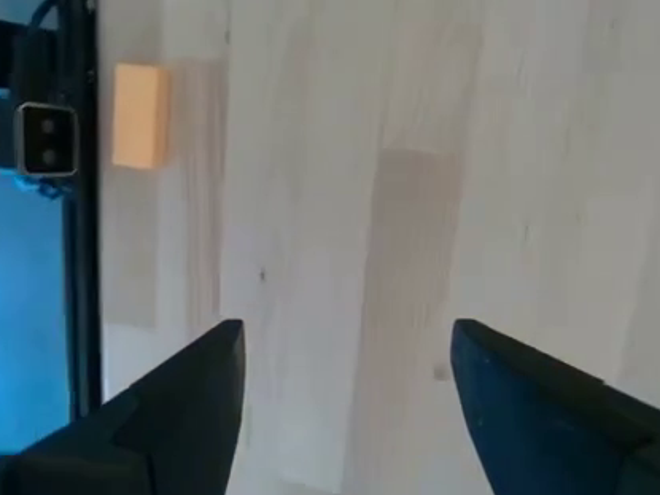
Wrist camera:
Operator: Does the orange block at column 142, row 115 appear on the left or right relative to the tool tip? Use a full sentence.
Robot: With respect to the fingers, the orange block at column 142, row 115 is located on the left.
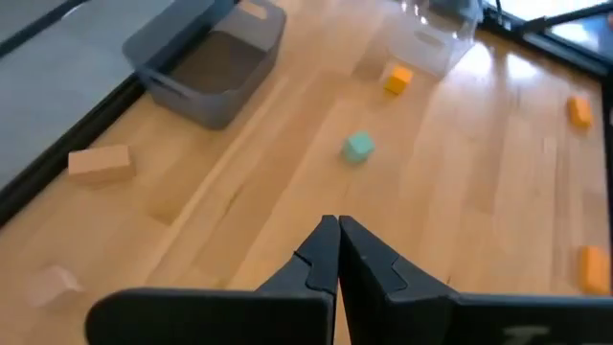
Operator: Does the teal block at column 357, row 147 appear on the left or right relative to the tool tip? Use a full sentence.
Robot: With respect to the fingers, the teal block at column 357, row 147 is located on the right.
